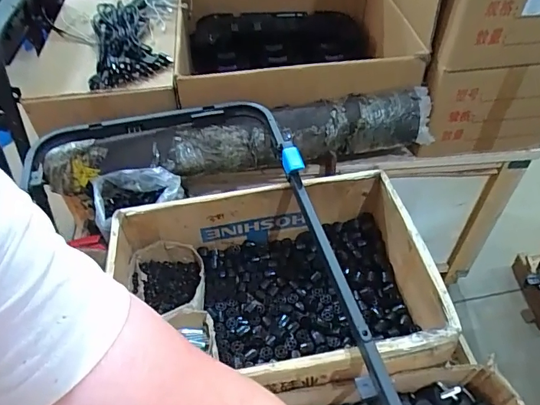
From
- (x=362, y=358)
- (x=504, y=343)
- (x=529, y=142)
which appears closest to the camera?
(x=362, y=358)

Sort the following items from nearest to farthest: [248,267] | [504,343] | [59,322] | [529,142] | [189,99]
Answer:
1. [59,322]
2. [248,267]
3. [189,99]
4. [529,142]
5. [504,343]

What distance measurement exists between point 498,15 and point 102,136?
0.815 metres

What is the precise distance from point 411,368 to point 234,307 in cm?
33.7

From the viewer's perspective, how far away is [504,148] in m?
1.107

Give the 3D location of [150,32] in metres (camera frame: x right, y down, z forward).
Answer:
(-0.327, -0.466, 1.179)

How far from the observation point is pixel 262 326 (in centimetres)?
80.2

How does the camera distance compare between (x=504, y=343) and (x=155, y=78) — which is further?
(x=504, y=343)

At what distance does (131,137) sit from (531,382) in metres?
1.461

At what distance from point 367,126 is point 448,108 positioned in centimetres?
22.7

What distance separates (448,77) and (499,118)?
218 mm

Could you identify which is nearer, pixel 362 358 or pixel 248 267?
pixel 362 358

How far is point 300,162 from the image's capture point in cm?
75.8

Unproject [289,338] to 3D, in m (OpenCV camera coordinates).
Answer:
(0.033, 0.234, 0.752)

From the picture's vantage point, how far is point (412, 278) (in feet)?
2.503

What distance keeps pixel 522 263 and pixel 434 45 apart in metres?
1.023

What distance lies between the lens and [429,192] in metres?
1.240

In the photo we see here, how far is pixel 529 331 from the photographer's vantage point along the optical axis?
4.892 ft

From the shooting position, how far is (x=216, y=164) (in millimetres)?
932

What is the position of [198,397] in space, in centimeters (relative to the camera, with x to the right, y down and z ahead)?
(-4.4, 11.8, 26.4)

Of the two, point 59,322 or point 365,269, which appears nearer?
point 59,322

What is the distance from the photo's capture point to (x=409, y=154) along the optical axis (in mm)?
1105

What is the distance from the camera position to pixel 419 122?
0.966 meters
